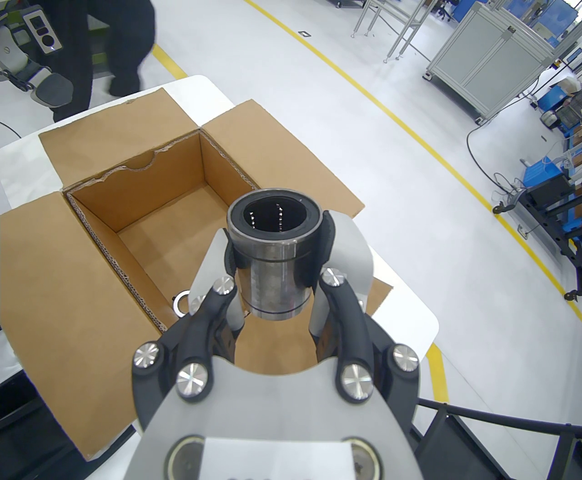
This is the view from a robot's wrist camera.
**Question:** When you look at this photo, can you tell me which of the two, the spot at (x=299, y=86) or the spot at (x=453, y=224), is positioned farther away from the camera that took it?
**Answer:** The farther one is the spot at (x=299, y=86).

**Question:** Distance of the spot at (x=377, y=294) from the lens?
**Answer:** 0.248 m.

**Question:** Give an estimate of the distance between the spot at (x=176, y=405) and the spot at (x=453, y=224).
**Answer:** Best guess: 2.038 m.

